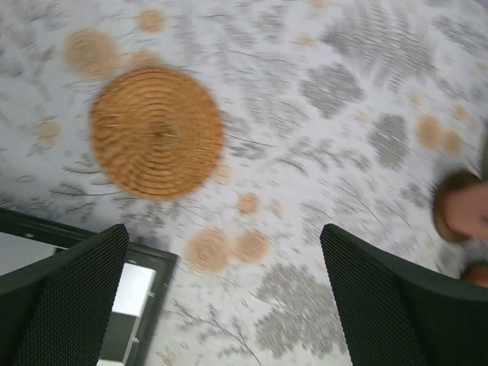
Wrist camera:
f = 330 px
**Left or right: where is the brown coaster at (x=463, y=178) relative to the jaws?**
Right.

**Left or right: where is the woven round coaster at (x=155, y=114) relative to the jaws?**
Left.

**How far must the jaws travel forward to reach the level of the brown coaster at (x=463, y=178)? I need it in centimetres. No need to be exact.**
About 18 centimetres.

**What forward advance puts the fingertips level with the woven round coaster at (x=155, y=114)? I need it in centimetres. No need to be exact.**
About 13 centimetres.

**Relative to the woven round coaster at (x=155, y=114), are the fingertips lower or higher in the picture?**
Lower.

